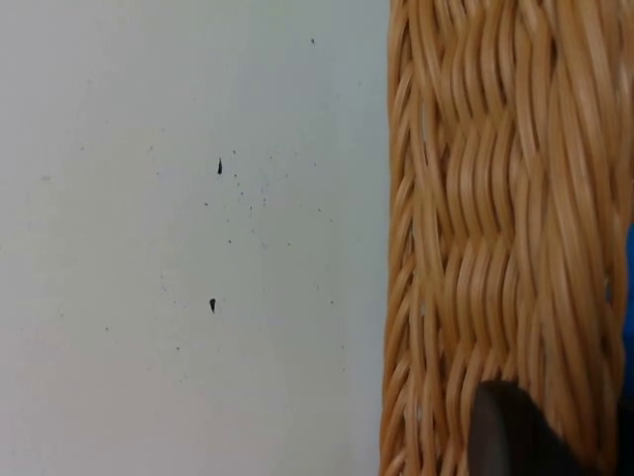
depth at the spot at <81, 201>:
22 cm
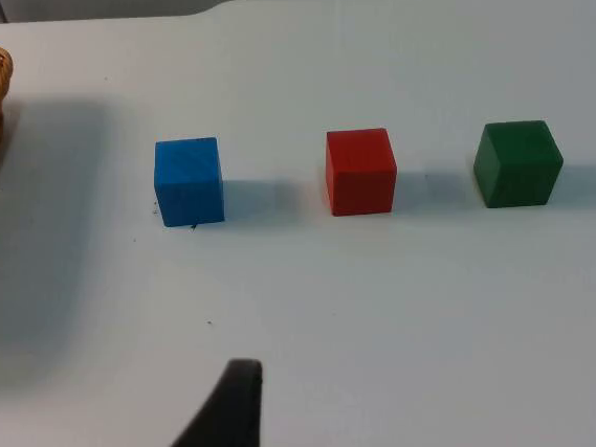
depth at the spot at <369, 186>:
49 cm
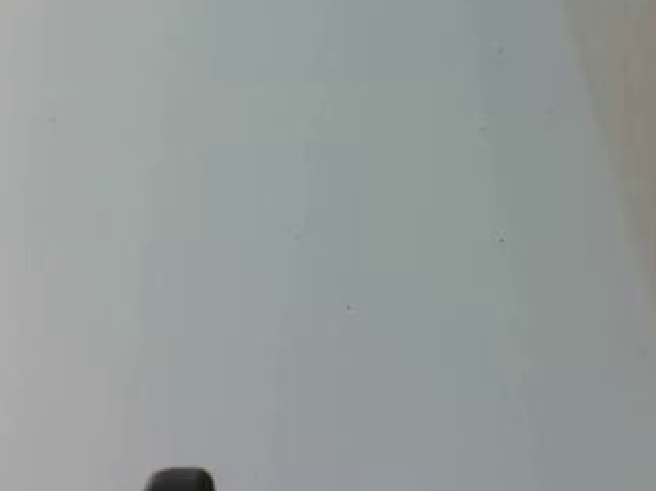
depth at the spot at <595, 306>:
49 cm
